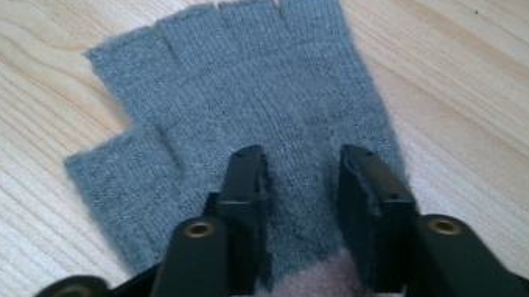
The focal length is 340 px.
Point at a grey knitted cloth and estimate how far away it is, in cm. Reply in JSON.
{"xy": [241, 75], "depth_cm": 10.8}
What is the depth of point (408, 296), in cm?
7.2
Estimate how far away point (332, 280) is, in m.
0.11
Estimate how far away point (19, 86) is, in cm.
12.8
